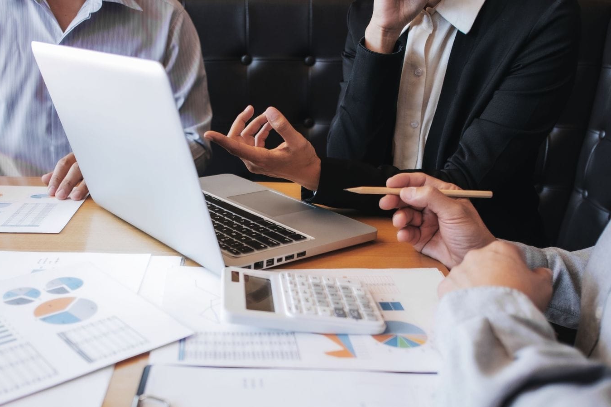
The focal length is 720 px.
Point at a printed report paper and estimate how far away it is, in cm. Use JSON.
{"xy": [306, 348], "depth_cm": 63.7}
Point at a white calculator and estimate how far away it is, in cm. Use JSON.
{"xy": [300, 302], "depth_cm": 67.3}
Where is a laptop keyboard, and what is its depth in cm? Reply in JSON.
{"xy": [246, 229], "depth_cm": 85.5}
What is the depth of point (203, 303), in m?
0.710
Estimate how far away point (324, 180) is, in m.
0.956
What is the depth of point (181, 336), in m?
0.646
